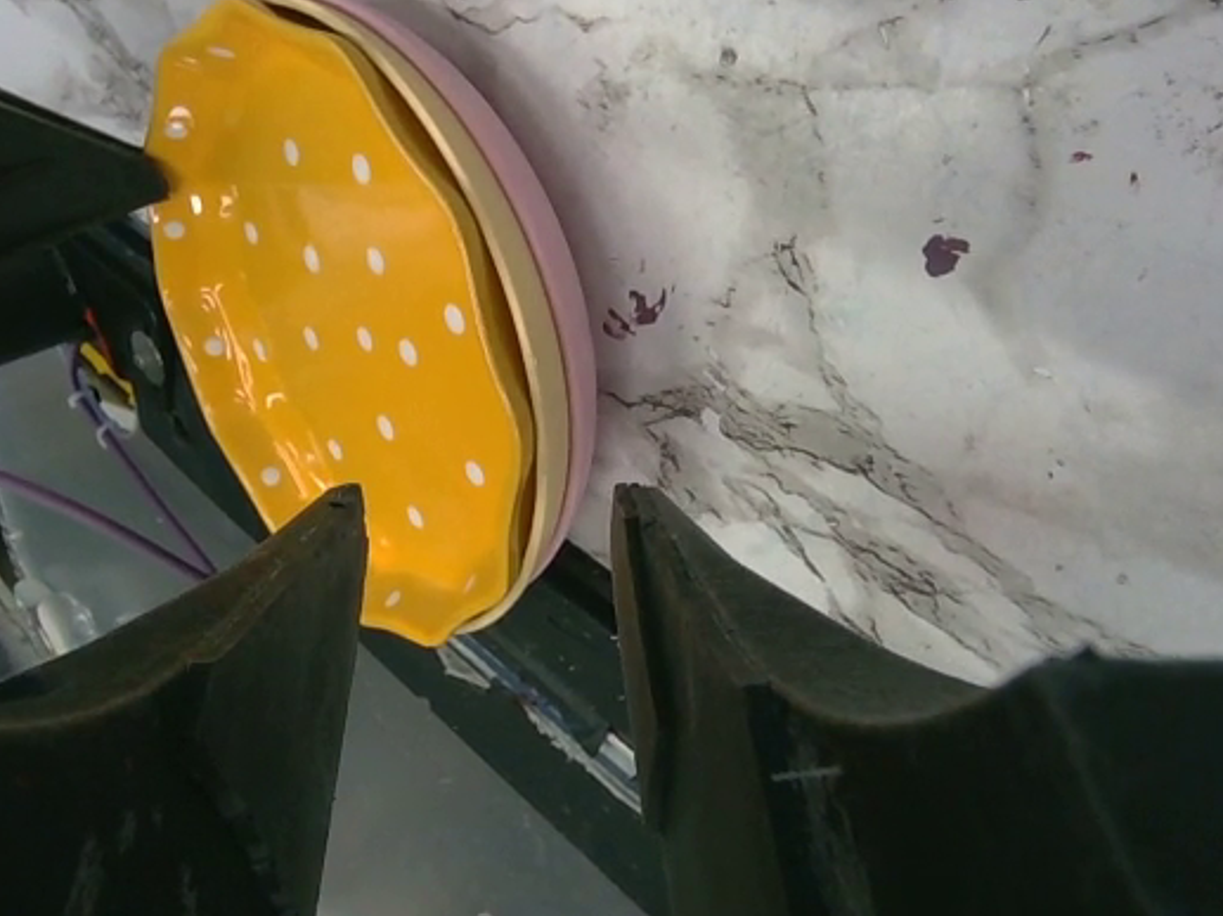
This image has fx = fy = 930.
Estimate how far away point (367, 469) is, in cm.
30.6
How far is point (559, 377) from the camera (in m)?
0.216
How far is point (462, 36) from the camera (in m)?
0.247
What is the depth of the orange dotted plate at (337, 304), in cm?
25.8
